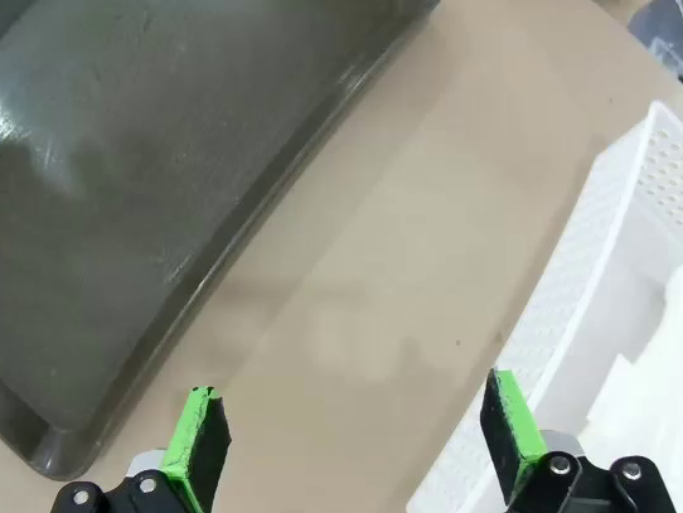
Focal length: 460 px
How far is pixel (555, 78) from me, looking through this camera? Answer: 293 mm
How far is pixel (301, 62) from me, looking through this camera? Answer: 260 mm
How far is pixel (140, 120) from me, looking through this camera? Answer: 244 mm
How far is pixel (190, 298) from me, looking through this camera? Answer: 233 mm
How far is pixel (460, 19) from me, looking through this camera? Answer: 289 mm
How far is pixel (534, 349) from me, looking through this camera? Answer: 212 mm
